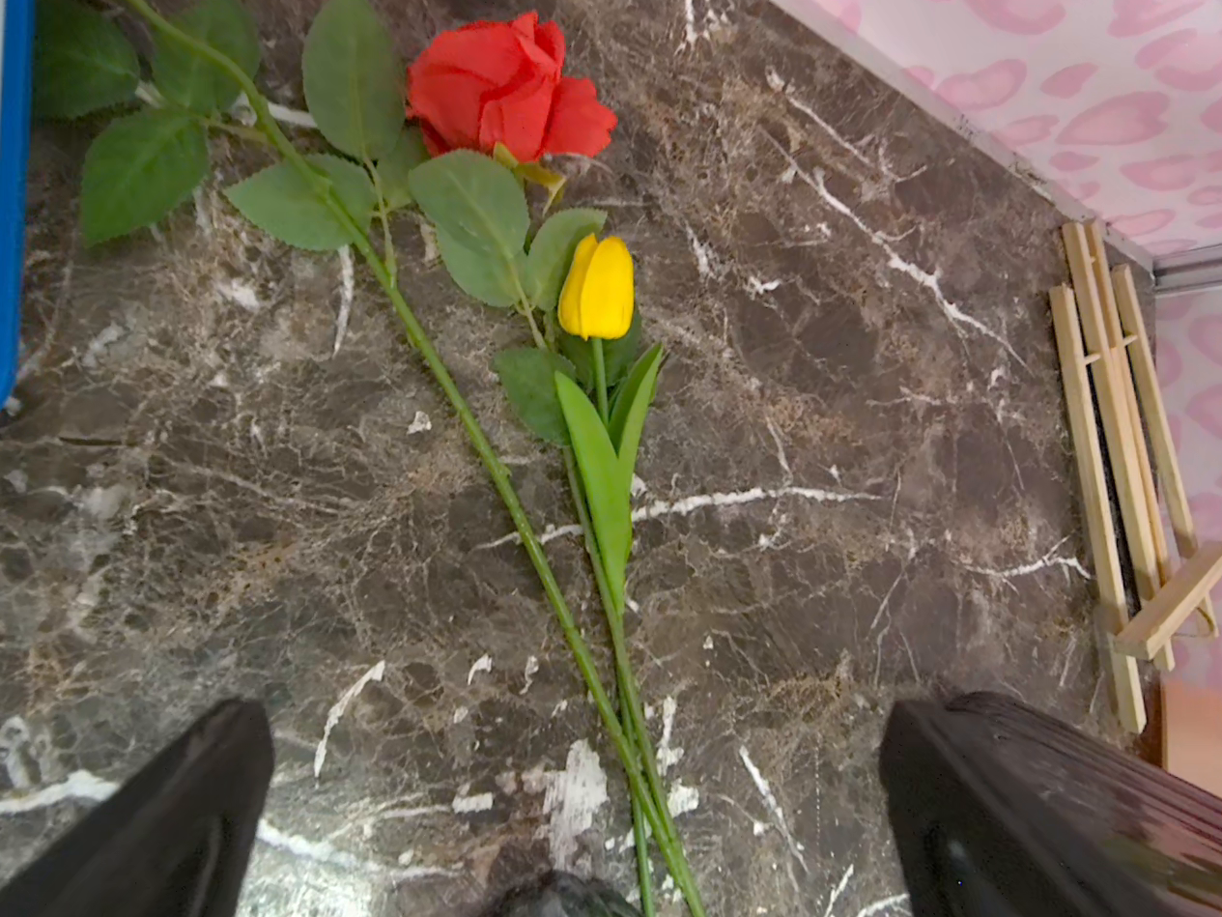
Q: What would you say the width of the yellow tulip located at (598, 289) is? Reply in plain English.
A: In reality, the yellow tulip located at (598, 289) is 1.2 inches wide.
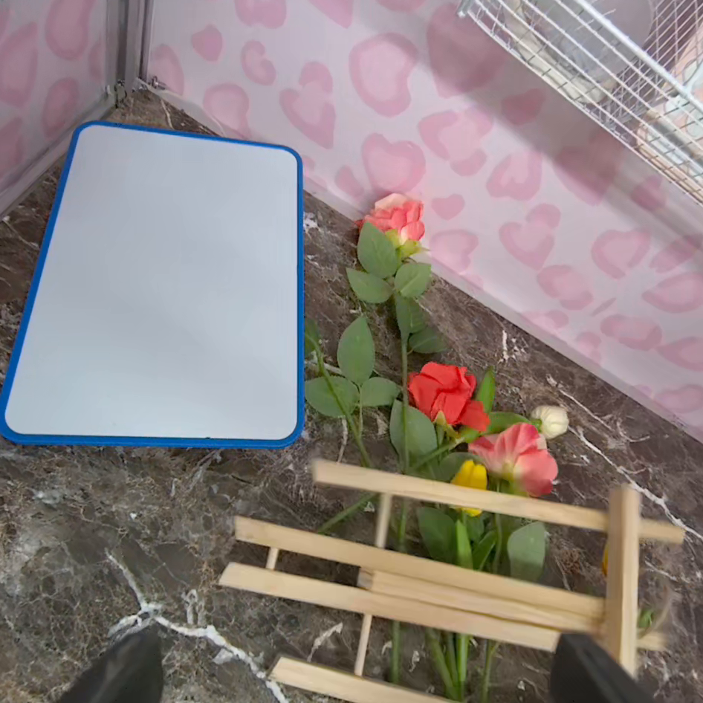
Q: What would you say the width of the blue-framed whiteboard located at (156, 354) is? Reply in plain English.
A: In reality, the blue-framed whiteboard located at (156, 354) is 8.3 inches wide.
